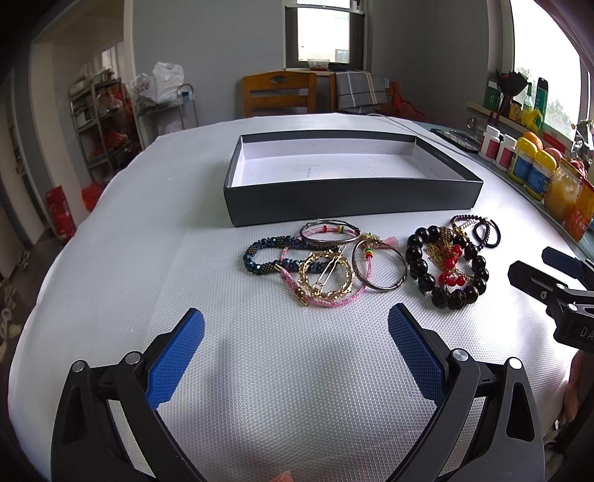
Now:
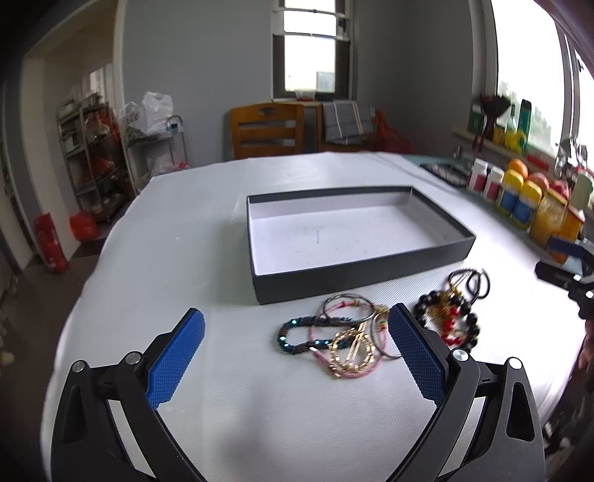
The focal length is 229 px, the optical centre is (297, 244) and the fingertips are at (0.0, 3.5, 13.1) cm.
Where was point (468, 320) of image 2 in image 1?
[474, 265]
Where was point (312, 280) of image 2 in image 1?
[291, 199]
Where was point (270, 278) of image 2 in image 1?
[242, 191]
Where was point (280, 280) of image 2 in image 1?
[254, 195]
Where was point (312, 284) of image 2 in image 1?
[291, 206]
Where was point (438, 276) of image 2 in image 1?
[440, 216]
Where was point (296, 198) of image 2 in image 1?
[291, 139]
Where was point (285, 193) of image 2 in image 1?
[280, 132]
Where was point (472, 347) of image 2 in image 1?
[479, 294]
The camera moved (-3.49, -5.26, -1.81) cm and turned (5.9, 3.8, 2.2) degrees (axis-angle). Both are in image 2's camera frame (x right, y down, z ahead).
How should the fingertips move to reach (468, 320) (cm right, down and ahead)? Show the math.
In image 1: (474, 265)
Lens distortion: too large to triangulate
Depth by eye ≈ 18.1 cm
Right of the camera ≈ 18.0 cm
Down from the camera ≈ 7.9 cm
From the fingertips = (right, down, depth) − fingertips = (18.0, 7.9, 18.1) − (0.0, 3.5, 13.1) = (18.0, 4.4, 5.0) cm
Between the fingers? no
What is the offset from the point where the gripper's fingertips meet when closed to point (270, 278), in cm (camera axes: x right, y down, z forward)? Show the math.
In image 1: (242, 191)
Lens distortion: small
Without the rotation = (242, 191) rotated by (-5.9, -3.8, -2.2) degrees = (225, 217)
Parallax in y = 217 − 278 = -61 px
Pixels from centre = 217 − 244 = -27 px
Depth = (focal length × move down − pixels from centre × move ahead) / parallax = (229 × (-5.26) − (-27) × (-1.81)) / (-61) = (-1204.54 − 48.87) / (-61) = -1253.41 / (-61) = 20.5 cm
Right of the camera = (x − centre x) × depth / focal length = (270 − 297) × 20.5 / 229 = -2.4 cm
Down from the camera = (y − centre y) × depth / focal length = (278 − 244) × 20.5 / 229 = 3.0 cm
From the fingertips = (right, down, depth) − fingertips = (-2.4, 3.0, 20.5) − (0.0, 3.5, 13.1) = (-2.4, -0.5, 7.4) cm
Between the fingers? no
